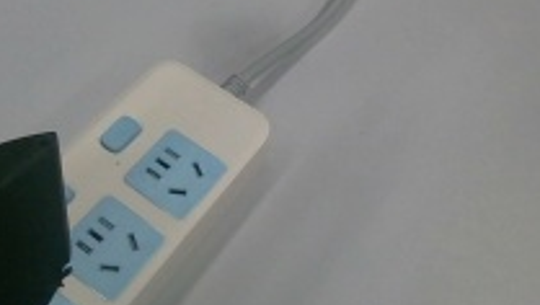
For this image, determine the depth of the strip @ [138, 218]. Measure in centimetres. Round it.
24
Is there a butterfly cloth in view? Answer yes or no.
No
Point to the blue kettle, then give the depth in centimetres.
Not in view
So how far is the spot at pixel [419, 184] from the spot at pixel [476, 208] (centimetres)? Round it.
3
From the camera's point of view, which is nearer: the spot at pixel [468, 254] or the spot at pixel [502, 68]?
spot at pixel [468, 254]
